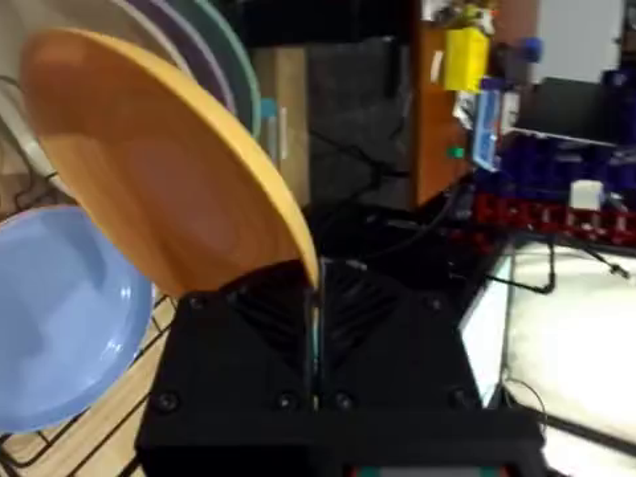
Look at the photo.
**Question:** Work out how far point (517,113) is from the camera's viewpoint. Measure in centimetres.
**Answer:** That's 225.7 cm.

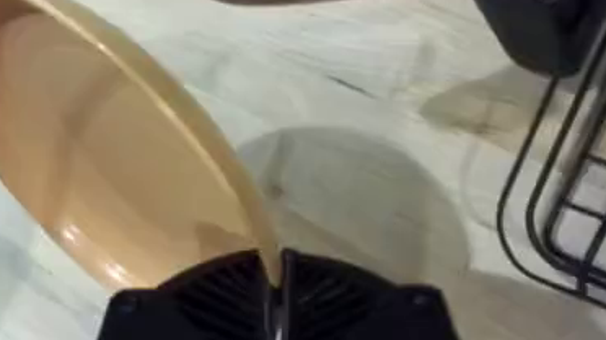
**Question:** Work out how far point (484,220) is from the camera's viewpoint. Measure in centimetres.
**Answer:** That's 35.3 cm.

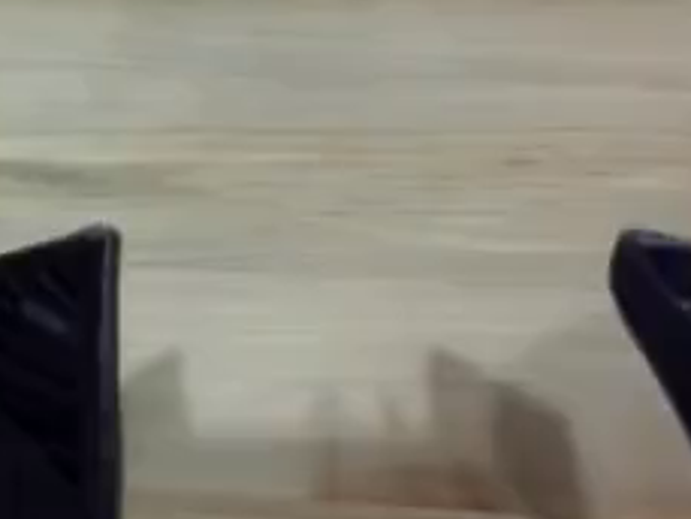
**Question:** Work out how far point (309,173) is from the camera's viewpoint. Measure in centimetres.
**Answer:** That's 49.3 cm.

